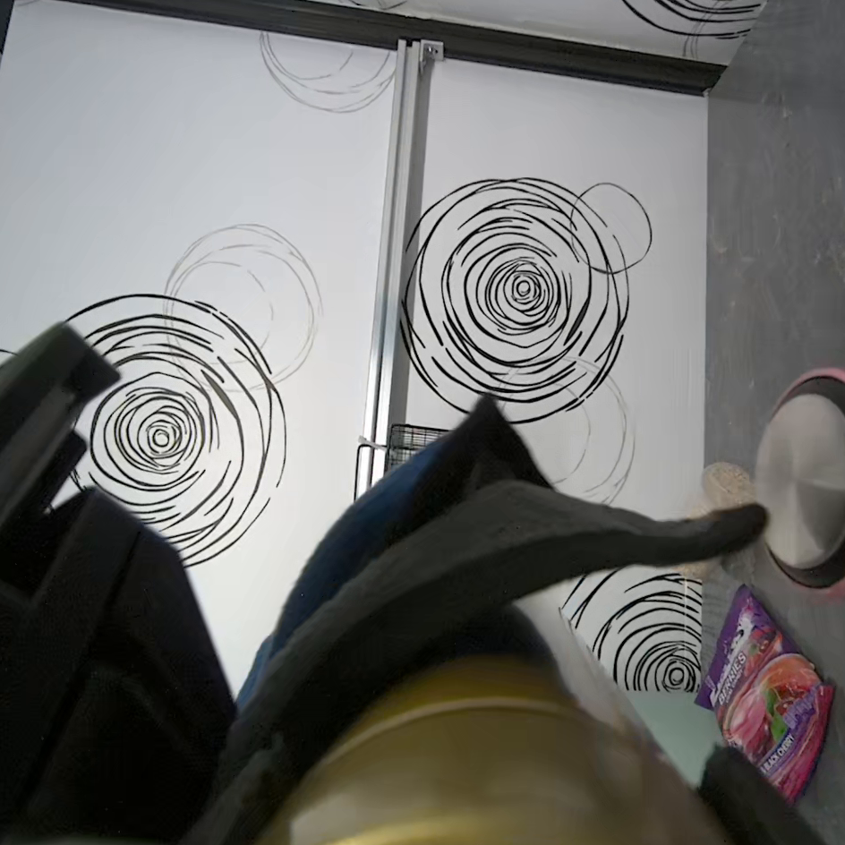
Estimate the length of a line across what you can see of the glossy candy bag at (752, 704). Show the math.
Actual size ≈ 10.5 cm
Endpoints: (721, 732), (807, 659)
Apparent size = sqrt((807 - 721)^2 + (732 - 659)^2) = 113 px
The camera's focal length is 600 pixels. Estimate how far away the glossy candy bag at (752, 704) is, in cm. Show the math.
Depth = focal length * actual size / apparent size = 600 * 10.5 / 113 = 55.8 cm
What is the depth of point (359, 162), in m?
0.809
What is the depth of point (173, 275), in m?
0.766
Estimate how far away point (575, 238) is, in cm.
82.7
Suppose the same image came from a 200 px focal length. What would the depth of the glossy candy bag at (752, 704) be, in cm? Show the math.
Depth = focal length * actual size / apparent size = 200 * 10.5 / 113 = 18.6 cm
